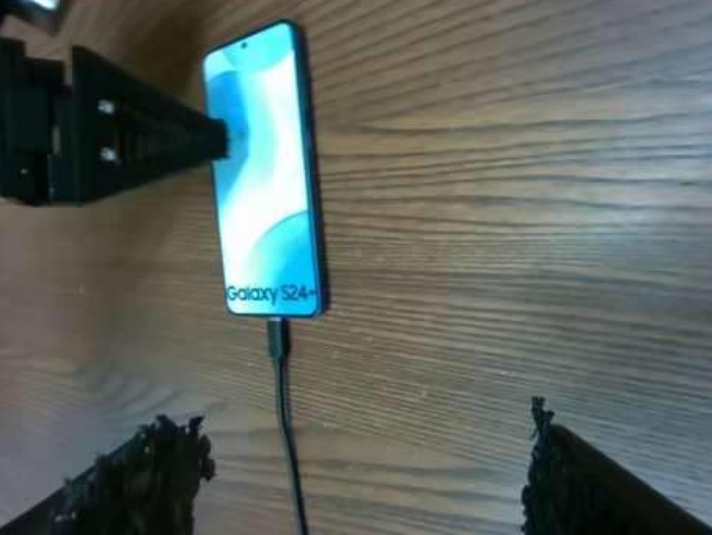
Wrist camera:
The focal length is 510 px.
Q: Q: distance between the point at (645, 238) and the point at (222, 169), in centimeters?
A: 22.2cm.
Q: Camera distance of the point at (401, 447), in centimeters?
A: 26.2cm.
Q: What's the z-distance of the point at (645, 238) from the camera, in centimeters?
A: 19.0cm.
